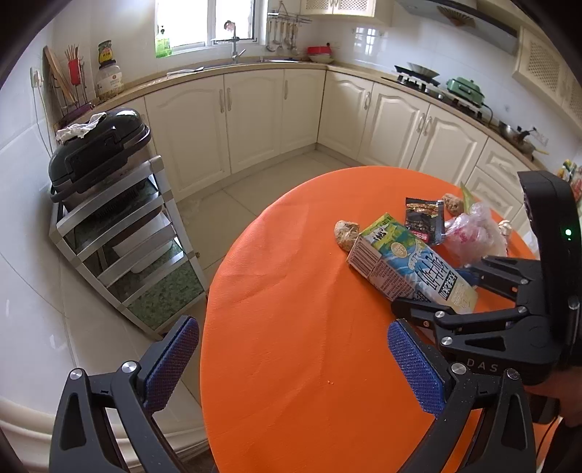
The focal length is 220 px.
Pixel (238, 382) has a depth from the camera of 0.22 m.
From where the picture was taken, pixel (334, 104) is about 1.64 m away.
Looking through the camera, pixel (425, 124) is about 1.23 m away.
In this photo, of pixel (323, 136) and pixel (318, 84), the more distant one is pixel (323, 136).
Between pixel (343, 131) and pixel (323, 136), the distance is 0.22 m.
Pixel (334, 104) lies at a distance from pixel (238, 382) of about 1.98 m.
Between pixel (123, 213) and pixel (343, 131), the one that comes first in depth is pixel (123, 213).
